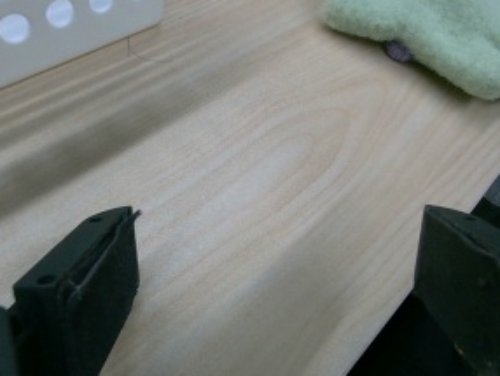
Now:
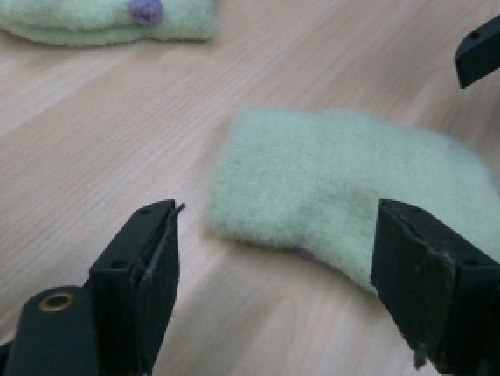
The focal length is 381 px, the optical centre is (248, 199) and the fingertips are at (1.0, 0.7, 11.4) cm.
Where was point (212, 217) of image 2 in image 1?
[332, 5]
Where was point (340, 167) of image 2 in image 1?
out of view
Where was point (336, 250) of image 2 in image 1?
[429, 38]
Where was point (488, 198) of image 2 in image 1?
out of view
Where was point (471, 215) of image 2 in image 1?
out of view
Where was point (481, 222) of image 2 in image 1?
out of view
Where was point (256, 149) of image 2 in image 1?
out of view
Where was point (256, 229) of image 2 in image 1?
[366, 17]
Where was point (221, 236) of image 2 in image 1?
[336, 24]
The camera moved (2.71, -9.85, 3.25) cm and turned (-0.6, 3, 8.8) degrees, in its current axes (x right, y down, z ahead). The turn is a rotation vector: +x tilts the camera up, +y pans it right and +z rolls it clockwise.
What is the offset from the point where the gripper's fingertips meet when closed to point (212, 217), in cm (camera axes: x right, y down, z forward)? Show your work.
Same point in image 1: (332, 5)
Lens distortion: small
Corrected for the turn = (332, 5) rotated by (0.6, -3, -8.8) degrees = (281, -7)
Parallax in y = -7 - 217 = -224 px
Pixels from centre = -7 - 199 = -206 px
Depth = (focal length · move down - pixels from centre · move ahead) / parallax = (381 · (-9.85) - (-206) · 3.25) / (-224) = (-3752.85 - (-669.5)) / (-224) = -3083.35 / (-224) = 13.8 cm
Right of the camera = (x - centre x) · depth / focal length = (212 - 248) · 13.8 / 381 = -1.3 cm
Down from the camera = (y - centre y) · depth / focal length = (217 - 199) · 13.8 / 381 = 0.7 cm
Offset = (right, down, depth) - fingertips = (-1.3, 0.7, 13.8) - (1.0, 0.7, 11.4) = (-2.3, 0.0, 2.4) cm
Would the fingertips close on that exact spot? no
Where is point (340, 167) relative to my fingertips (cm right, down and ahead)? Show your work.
Same point in image 1: out of view, so can't triangulate
Depth ≈ 14.1 cm
Right of the camera = (x - centre x) · depth / focal length = (340 - 248) · 14.1 / 381 = 3.4 cm
Down from the camera = (y - centre y) · depth / focal length = (167 - 199) · 14.1 / 381 = -1.2 cm
Offset = (right, down, depth) - fingertips = (3.4, -1.2, 14.1) - (1.0, 0.7, 11.4) = (2.4, -1.9, 2.7) cm
Would the fingertips close on that exact spot? no
